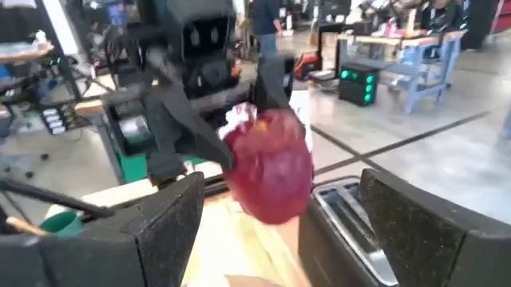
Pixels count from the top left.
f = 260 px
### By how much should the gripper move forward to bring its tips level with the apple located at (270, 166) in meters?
~0.058 m.

